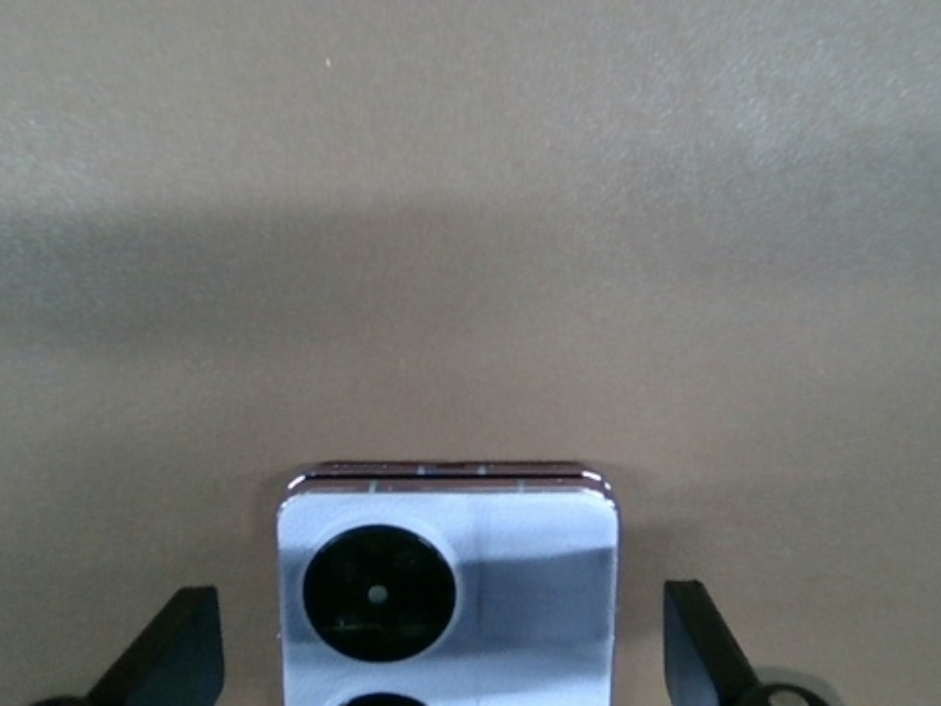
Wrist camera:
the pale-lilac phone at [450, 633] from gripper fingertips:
0.8 cm
